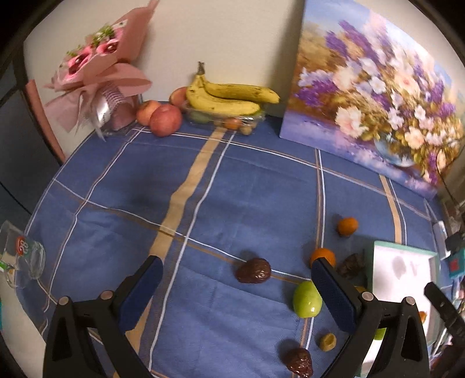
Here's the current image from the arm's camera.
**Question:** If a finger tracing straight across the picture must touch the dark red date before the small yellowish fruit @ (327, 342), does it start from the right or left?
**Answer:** Left.

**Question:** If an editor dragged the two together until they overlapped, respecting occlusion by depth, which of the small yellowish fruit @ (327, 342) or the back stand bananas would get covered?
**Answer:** The back stand bananas.

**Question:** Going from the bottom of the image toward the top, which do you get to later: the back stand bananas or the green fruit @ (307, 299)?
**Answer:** The back stand bananas.

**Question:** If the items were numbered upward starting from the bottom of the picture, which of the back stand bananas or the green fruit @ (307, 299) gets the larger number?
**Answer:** The back stand bananas.

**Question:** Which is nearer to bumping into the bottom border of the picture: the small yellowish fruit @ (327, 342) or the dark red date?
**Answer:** The small yellowish fruit.

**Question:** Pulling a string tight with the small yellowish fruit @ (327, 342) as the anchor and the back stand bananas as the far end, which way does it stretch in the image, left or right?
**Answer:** Left.

